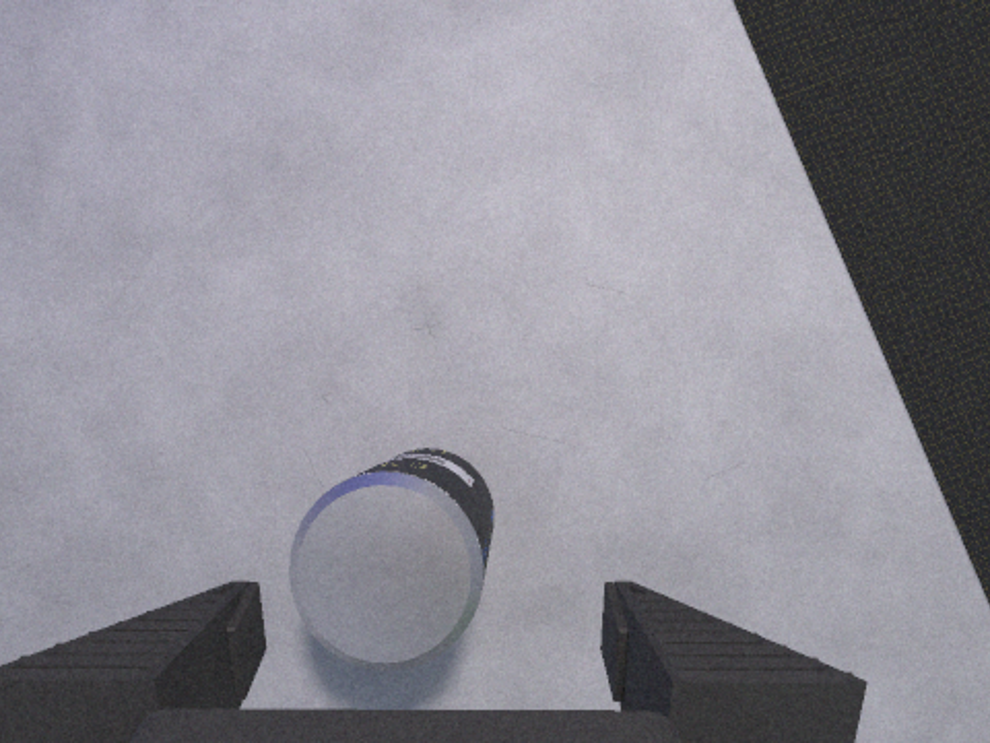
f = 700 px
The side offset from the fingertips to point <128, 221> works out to 0.174 metres left.
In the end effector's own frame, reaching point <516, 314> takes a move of 0.030 metres right, 0.013 metres up and 0.218 metres forward.
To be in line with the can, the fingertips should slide 0.017 metres left.
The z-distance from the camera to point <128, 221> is 0.370 metres.
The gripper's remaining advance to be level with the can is 0.073 metres.
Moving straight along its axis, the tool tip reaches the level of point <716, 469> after 0.186 metres.
